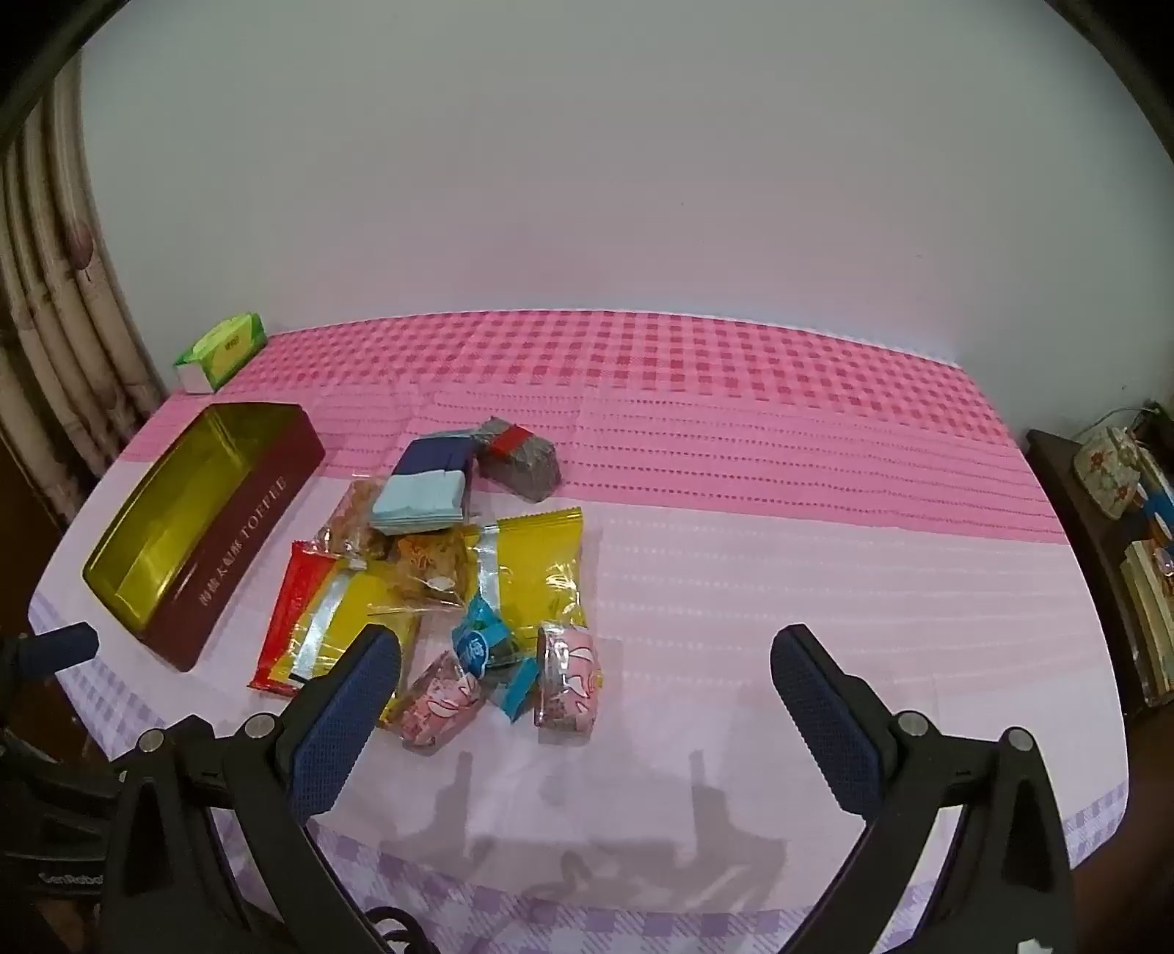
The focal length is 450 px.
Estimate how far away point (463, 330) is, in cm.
48.9
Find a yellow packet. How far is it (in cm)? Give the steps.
Location: (523, 561)
Opposite edges: (466, 584), (578, 580)
Size in pixels = sqrt((578 - 466)**2 + (584 - 580)**2) = 112 px
Actual size ~ 6.1 cm
Depth = focal length * actual size / size in pixels = 450 * 6.1 / 112 = 24.5 cm
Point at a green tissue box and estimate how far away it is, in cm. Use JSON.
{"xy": [226, 349], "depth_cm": 47.0}
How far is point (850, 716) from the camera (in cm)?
6.4
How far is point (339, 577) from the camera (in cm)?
23.6
